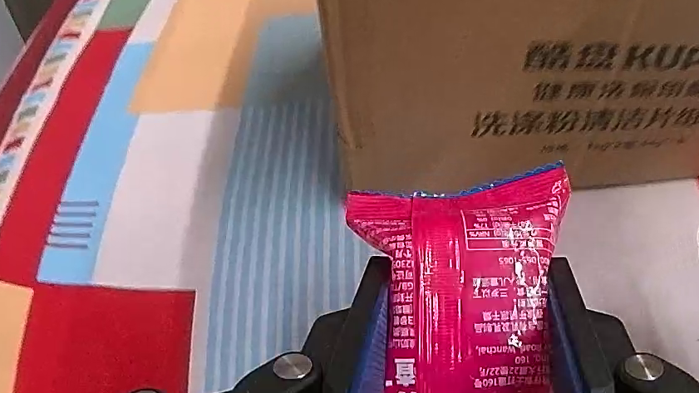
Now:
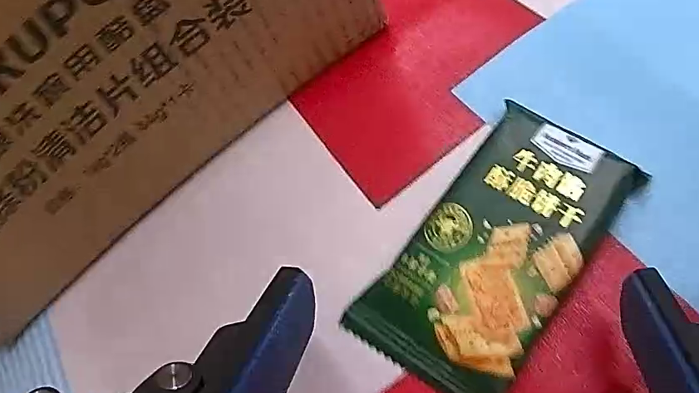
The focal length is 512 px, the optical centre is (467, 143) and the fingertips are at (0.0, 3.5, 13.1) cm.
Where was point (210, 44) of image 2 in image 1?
out of view
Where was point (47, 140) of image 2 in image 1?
[602, 112]
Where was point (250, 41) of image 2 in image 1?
out of view
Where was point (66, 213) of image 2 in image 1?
[546, 156]
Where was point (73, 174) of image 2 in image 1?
[583, 140]
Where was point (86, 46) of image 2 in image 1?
[683, 83]
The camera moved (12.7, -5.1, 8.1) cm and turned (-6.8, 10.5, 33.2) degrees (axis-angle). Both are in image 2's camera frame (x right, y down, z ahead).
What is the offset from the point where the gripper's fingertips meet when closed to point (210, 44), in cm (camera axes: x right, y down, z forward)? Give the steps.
Match in image 1: out of view, so can't triangulate
Depth by eye ~ 14.6 cm
Right of the camera ~ -8.1 cm
Down from the camera ~ -3.1 cm
From the fingertips = (right, down, depth) - fingertips = (-8.1, -3.1, 14.6) - (0.0, 3.5, 13.1) = (-8.1, -6.6, 1.5) cm
Between the fingers? no
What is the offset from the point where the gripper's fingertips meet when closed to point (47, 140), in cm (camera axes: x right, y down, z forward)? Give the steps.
Match in image 1: (602, 112)
Lens distortion: too large to triangulate
Depth by eye ~ 11.9 cm
Right of the camera ~ -13.0 cm
Down from the camera ~ -0.1 cm
From the fingertips = (right, down, depth) - fingertips = (-13.0, -0.1, 11.9) - (0.0, 3.5, 13.1) = (-13.0, -3.6, -1.2) cm
Between the fingers? no
